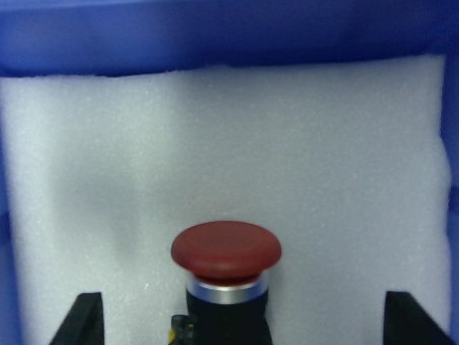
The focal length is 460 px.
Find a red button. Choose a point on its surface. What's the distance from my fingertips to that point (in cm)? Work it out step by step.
Where the fingertips would meet: pixel (247, 301), depth ≈ 16.0 cm
Red button: pixel (226, 253), depth ≈ 15.2 cm
Forward = object depth - fingertip depth = 15.2 - 16.0 = -0.8 cm
Right of the fingertips ≈ -0.8 cm
Down from the fingertips ≈ -1.9 cm
Straight-line distance = √(forward² + right² + down²) = √((-0.8)² + (-0.8)² + (-1.9)²) = 2.2 cm
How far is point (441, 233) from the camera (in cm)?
17.9
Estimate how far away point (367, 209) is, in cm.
17.9
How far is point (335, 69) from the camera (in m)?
0.17
